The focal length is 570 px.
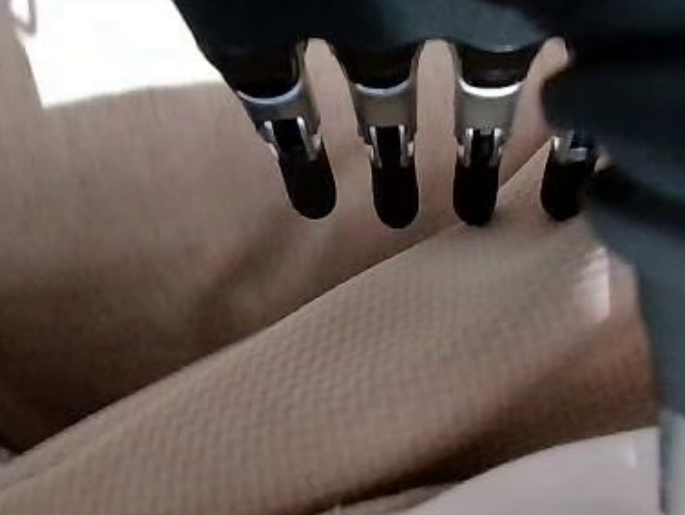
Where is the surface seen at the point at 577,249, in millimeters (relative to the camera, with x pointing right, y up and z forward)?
(57, 2, 135)

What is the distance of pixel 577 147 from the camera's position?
0.134m

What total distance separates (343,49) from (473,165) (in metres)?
0.043

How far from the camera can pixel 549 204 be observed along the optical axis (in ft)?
0.480

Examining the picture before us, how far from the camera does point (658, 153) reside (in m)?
0.054

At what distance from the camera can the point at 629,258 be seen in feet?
0.198

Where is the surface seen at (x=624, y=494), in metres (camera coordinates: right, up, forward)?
(0.063, -0.053, 0.116)

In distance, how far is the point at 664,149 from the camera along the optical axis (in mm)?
53

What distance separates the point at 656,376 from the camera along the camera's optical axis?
0.069 meters

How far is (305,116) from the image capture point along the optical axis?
0.465 feet

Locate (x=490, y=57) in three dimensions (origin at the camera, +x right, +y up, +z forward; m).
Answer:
(0.031, 0.041, 0.126)

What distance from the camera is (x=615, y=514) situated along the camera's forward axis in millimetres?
114

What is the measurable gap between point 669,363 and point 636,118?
0.029 meters

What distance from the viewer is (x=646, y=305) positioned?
6.3 cm

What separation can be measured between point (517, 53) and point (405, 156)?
0.131 ft
